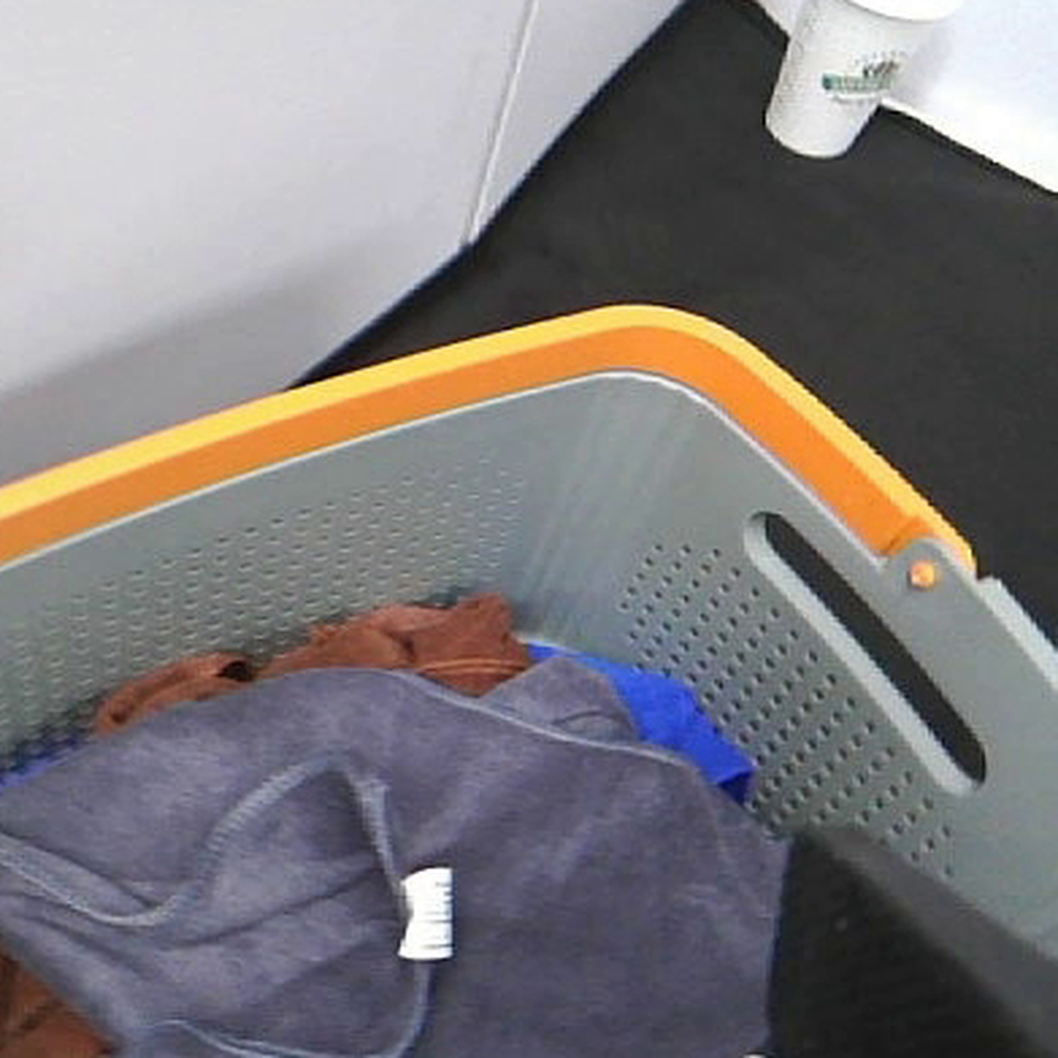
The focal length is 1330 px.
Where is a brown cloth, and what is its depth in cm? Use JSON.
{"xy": [464, 648], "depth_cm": 51.4}
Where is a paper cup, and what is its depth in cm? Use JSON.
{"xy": [853, 39], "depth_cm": 79.8}
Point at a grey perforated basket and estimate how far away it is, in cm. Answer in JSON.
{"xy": [572, 466], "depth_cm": 51.1}
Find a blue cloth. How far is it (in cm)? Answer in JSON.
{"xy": [661, 704], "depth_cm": 53.9}
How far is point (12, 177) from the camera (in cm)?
40.4
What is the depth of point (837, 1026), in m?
0.107
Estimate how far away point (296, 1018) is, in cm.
41.7
